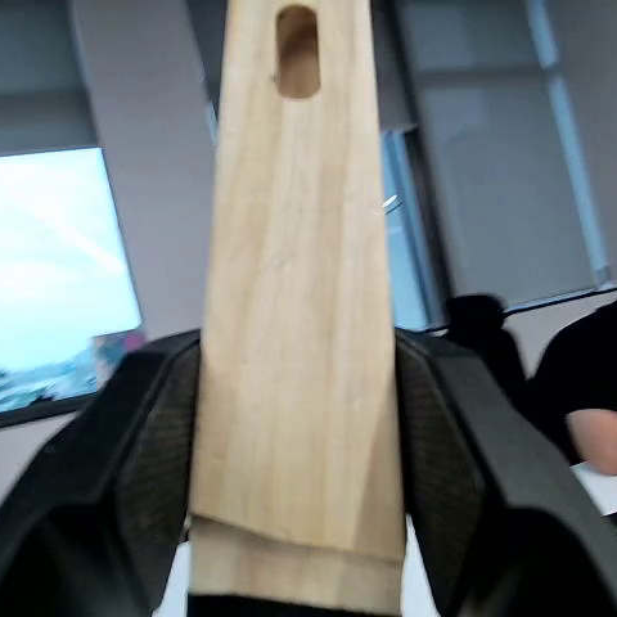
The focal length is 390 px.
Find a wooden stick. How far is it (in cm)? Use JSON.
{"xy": [297, 491], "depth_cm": 7.3}
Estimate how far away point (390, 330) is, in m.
0.08
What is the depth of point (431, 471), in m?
0.06
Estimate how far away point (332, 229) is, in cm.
8.6
